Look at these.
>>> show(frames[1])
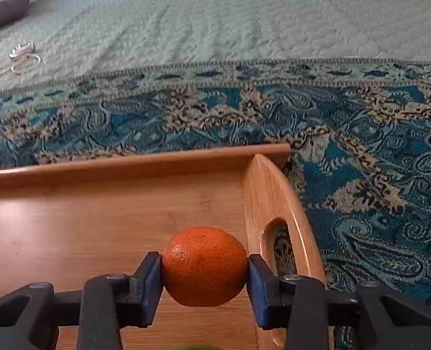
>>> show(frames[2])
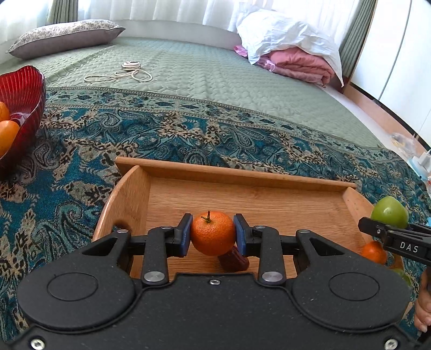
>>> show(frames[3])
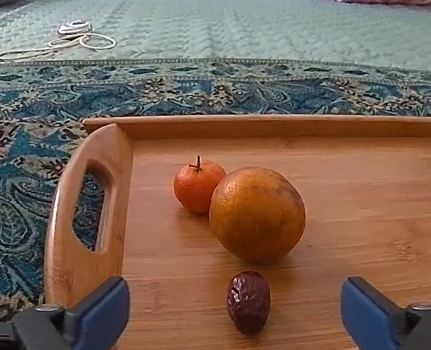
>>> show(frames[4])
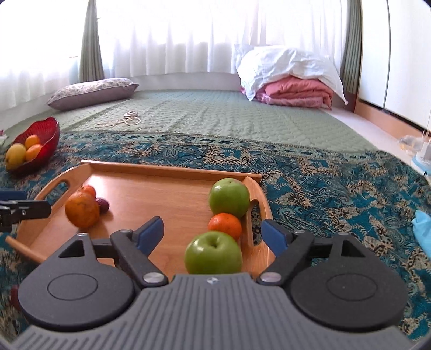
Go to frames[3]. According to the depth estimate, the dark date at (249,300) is 20 cm from the camera.
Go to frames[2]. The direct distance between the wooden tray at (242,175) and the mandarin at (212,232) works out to 13 cm.
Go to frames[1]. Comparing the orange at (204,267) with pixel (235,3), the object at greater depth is pixel (235,3).
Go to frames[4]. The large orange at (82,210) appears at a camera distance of 22 cm.
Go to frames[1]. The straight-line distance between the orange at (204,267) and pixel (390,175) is 22 cm.
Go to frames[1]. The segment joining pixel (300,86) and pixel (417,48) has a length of 28 cm.
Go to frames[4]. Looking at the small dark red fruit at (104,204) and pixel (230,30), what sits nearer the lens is the small dark red fruit at (104,204).
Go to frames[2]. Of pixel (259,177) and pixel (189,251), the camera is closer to pixel (189,251).
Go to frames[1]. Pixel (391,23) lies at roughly 60 cm from the camera.
